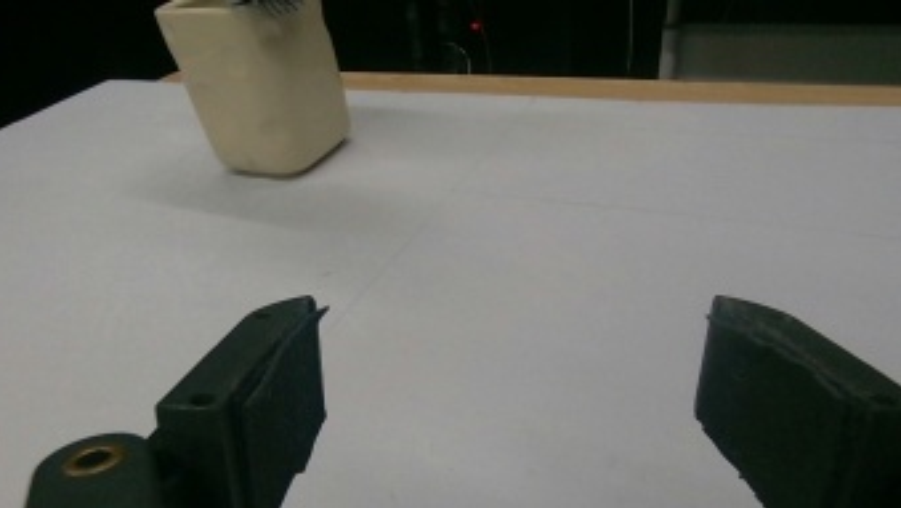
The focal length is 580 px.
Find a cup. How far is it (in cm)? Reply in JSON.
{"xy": [261, 89], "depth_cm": 34.7}
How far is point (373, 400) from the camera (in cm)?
22.8
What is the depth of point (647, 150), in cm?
35.7
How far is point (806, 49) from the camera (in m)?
1.418
